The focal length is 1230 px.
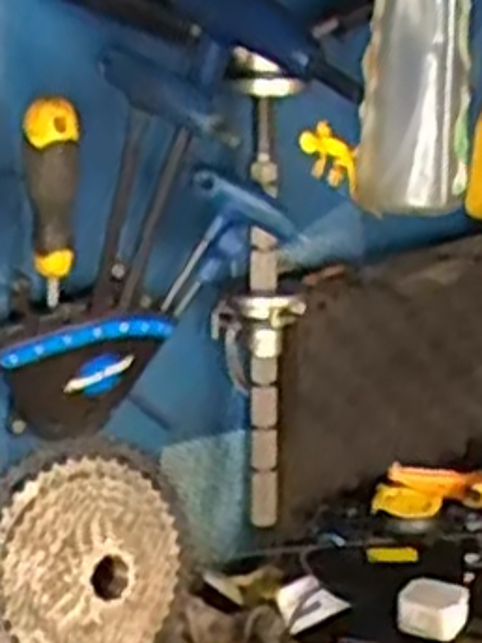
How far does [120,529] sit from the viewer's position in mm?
889

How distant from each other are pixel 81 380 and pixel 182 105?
8.85 inches

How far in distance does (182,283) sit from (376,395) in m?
0.284

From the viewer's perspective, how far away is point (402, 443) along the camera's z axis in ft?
3.725

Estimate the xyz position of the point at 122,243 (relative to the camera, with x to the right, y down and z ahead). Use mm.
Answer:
(-77, -50, 812)

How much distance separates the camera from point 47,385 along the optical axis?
82.4cm

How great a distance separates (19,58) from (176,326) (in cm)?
21.3

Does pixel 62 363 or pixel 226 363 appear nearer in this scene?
pixel 62 363

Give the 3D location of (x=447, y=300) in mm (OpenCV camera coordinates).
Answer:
(181, -19, 1065)

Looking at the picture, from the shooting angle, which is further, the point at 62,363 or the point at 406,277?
the point at 406,277

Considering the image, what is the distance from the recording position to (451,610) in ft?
2.918

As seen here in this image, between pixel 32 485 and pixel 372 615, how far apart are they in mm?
289

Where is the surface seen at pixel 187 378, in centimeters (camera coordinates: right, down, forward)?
(-4.0, 4.3, 93.2)

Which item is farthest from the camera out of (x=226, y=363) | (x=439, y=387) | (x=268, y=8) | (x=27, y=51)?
(x=439, y=387)

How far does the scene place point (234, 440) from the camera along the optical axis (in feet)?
3.236

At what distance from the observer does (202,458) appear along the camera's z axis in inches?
38.28

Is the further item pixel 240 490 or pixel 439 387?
pixel 439 387

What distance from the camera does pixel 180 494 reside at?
96.2 centimetres

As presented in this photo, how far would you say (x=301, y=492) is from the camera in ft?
3.435

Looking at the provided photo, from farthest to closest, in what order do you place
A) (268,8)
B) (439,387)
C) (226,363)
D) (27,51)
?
(439,387) → (226,363) → (27,51) → (268,8)

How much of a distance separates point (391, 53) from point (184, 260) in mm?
249

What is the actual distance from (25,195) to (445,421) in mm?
549

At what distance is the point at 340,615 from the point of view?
3.135 feet
